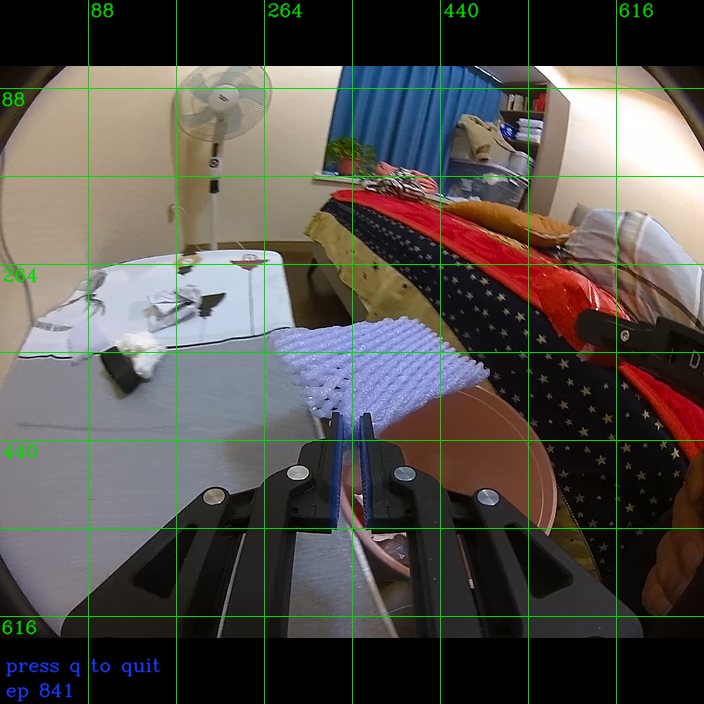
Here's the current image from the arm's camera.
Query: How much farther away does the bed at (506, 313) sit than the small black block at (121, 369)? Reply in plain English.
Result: 10 centimeters, approximately.
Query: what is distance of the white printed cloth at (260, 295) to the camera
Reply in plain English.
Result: Around 39 centimeters.
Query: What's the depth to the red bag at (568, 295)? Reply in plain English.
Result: Looks like 12 centimeters.
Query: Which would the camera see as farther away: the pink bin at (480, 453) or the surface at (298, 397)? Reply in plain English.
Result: I think the pink bin at (480, 453).
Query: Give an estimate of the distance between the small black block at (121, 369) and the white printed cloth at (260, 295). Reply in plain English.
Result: roughly 24 centimeters
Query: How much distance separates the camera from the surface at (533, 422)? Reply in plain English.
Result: It's about 27 centimeters away.
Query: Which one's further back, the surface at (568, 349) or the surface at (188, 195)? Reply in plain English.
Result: The surface at (188, 195) is more distant.
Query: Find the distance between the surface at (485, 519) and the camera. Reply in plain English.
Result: The camera is 6 centimeters from the surface at (485, 519).
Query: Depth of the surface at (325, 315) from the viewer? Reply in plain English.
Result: 111 centimeters from the camera.
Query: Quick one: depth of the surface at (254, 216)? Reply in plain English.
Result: Depth: 133 centimeters.
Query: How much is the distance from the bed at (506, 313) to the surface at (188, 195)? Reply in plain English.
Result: Somewhere around 158 centimeters.
